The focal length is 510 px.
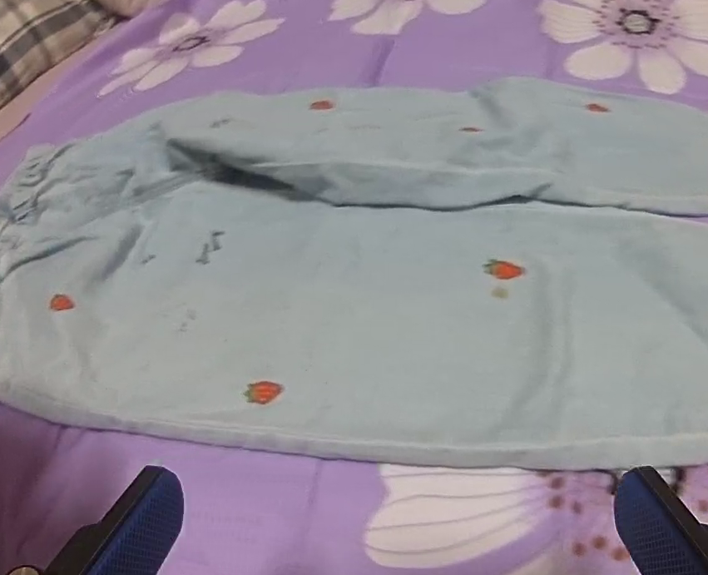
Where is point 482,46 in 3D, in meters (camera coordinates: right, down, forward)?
(0.124, -0.245, 0.465)

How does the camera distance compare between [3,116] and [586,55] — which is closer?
[586,55]

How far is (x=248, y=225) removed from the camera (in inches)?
12.87

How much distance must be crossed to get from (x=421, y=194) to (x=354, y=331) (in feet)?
0.329

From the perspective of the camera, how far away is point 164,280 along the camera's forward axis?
303mm

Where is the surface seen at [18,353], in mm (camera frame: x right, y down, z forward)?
(-217, 38, 278)

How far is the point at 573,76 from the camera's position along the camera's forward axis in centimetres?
42.0

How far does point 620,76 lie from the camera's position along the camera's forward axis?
412mm

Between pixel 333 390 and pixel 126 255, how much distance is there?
7.30 inches

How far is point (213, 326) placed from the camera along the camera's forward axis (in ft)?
0.893

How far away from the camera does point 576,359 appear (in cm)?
22.1

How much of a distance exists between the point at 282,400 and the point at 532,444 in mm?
114

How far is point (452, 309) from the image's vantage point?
10.05 inches

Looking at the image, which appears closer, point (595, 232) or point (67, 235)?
point (595, 232)

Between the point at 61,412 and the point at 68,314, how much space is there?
7.1 centimetres

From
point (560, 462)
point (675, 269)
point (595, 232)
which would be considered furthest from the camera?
point (595, 232)

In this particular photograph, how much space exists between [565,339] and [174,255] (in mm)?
239

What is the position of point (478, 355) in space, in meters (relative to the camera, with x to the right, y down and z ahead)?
(0.058, 0.032, 0.234)

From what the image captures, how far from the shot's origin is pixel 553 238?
0.911ft

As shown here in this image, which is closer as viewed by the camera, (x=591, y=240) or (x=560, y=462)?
(x=560, y=462)

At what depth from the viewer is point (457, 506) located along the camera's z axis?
0.189 m

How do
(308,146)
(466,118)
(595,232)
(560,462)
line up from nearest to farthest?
(560,462) < (595,232) < (308,146) < (466,118)

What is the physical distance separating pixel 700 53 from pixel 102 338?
597 mm
